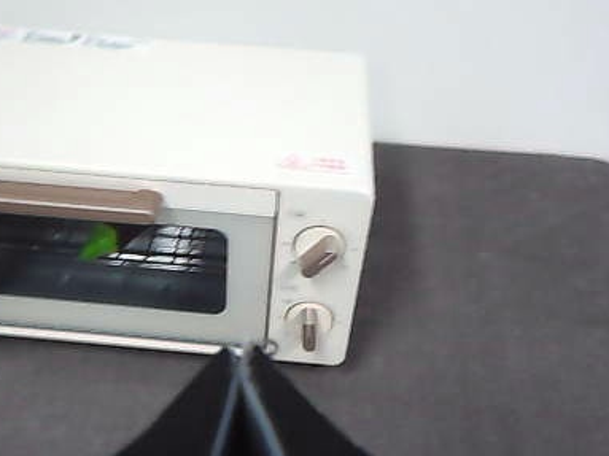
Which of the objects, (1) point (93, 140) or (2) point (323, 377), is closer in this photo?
(1) point (93, 140)

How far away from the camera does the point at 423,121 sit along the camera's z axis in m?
0.884

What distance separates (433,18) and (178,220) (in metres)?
0.439

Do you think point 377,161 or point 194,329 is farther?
point 377,161

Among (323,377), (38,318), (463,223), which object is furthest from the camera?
(463,223)

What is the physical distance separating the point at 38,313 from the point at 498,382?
1.276 feet

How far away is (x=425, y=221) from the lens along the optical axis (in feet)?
2.588

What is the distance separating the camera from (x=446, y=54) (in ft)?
2.713

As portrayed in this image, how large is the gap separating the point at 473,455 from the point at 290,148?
27.7 cm

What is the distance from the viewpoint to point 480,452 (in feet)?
1.877

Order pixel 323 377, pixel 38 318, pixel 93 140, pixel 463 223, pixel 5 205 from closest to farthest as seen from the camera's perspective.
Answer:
1. pixel 5 205
2. pixel 93 140
3. pixel 38 318
4. pixel 323 377
5. pixel 463 223

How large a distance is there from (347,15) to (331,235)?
1.262 ft

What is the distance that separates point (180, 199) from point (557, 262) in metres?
0.439

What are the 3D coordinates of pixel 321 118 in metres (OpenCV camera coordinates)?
(0.013, -0.083, 0.545)

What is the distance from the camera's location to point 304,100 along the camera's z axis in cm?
56.4

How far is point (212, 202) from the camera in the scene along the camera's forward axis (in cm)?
48.8

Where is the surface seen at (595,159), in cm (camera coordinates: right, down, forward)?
(35.4, -8.4, 91.5)

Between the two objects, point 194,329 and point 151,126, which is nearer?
point 151,126

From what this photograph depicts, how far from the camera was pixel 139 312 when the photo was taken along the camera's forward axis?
1.841 ft

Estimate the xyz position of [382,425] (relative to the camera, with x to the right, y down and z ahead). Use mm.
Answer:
(62, 157, 580)

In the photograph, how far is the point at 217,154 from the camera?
0.495 m

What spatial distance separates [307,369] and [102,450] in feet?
0.597

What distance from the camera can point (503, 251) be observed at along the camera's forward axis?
763 mm
